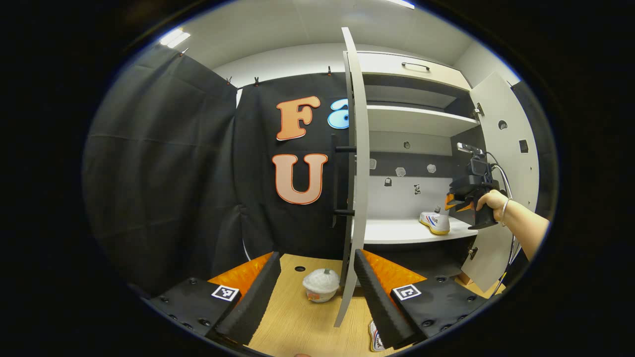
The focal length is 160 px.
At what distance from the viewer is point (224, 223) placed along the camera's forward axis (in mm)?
807

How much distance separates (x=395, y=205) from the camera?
659mm

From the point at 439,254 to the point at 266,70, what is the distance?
187.7cm

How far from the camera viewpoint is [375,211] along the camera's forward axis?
2.241 feet

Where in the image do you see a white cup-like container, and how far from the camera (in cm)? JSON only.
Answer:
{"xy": [321, 285], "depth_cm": 41.2}

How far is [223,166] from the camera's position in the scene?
86.6 cm

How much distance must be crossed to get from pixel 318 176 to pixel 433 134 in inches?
25.89

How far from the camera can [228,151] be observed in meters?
0.91

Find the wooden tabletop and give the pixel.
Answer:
(297, 322)

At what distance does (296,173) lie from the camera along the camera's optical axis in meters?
0.87

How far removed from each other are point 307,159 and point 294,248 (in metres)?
0.61

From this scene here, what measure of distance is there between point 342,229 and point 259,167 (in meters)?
0.65

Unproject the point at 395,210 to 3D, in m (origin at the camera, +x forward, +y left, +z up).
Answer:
(0.660, -0.365, -0.158)

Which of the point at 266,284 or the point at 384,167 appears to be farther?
the point at 384,167

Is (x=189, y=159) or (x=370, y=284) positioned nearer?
(x=370, y=284)

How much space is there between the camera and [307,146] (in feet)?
2.84

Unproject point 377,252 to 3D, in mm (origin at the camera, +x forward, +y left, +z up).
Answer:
(632, -283, -379)

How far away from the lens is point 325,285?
0.41 metres
